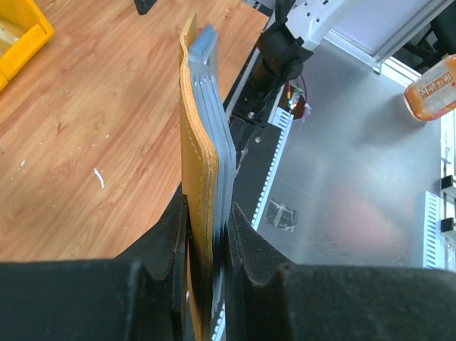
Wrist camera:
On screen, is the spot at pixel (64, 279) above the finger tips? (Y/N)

N

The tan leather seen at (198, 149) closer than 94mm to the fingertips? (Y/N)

Y

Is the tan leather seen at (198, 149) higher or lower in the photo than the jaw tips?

higher

